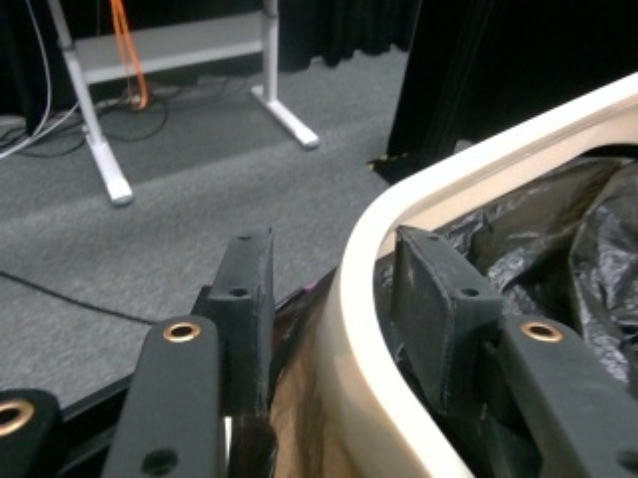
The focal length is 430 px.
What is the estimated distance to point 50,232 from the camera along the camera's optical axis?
1.29 metres

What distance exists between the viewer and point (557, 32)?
3.854 ft

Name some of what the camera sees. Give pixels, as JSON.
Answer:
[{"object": "bag", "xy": [627, 239]}]

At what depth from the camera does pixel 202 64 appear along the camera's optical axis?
1.94 metres

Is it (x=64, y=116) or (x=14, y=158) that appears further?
(x=64, y=116)

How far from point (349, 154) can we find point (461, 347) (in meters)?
1.68

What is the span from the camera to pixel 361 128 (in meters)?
1.85

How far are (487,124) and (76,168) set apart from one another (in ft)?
4.71

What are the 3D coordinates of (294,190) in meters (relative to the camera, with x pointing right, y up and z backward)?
(-0.090, 0.172, -1.530)

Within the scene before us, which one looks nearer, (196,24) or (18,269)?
(18,269)

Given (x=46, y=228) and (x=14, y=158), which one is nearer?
(x=46, y=228)

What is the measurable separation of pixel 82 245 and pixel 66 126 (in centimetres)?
65.0

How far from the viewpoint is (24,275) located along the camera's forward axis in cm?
117.3

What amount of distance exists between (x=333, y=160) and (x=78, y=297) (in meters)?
1.00

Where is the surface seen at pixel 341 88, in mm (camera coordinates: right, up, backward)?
(107, 721, -2083)

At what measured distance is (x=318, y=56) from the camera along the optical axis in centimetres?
222.1

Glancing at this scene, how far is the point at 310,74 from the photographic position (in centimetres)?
214.9

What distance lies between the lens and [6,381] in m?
0.97
